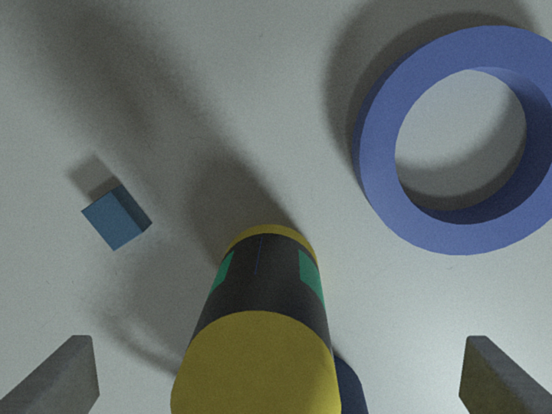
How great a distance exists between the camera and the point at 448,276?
9.05 inches

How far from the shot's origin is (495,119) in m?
0.20

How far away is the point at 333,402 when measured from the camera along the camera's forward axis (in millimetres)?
122

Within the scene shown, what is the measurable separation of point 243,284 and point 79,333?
0.16m

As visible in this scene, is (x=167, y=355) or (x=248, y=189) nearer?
(x=248, y=189)

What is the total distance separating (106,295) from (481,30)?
250 mm

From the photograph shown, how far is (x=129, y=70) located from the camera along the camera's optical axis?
202 millimetres

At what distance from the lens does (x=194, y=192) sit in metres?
0.22

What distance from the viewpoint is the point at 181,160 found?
215 mm

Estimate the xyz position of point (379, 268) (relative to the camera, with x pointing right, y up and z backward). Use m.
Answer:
(0.062, -0.037, -0.230)

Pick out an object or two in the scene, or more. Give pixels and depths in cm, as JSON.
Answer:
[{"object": "bottle", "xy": [261, 333], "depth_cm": 12.3}, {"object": "block", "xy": [117, 217], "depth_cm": 20.8}]

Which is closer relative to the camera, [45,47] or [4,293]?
[45,47]

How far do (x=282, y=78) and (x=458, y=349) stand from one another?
0.20m

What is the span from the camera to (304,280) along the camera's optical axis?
6.74 inches

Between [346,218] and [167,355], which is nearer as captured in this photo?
[346,218]

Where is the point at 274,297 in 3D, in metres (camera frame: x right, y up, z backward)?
(0.000, -0.034, -0.146)

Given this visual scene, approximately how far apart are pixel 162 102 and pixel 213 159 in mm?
40

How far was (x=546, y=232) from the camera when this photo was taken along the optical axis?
22.0 cm
